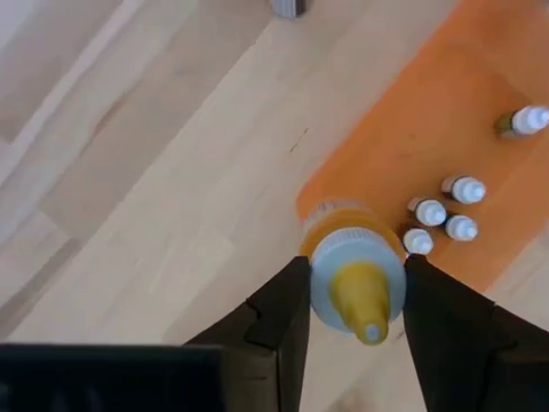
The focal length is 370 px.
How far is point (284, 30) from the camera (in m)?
0.274
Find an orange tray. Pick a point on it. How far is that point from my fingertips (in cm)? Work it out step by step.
Where the fingertips would meet: at (345, 274), depth ≈ 11.0 cm
Orange tray: at (499, 62), depth ≈ 27.5 cm
Forward = object depth - fingertip depth = 27.5 - 11.0 = 16.5 cm
Right of the fingertips ≈ 13.1 cm
Down from the fingertips ≈ -12.9 cm
Distance = sqrt(forward^2 + right^2 + down^2) = sqrt(16.5^2 + 13.1^2 + (-12.9)^2) = 24.7 cm
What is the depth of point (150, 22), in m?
0.273
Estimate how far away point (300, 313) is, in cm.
7.7
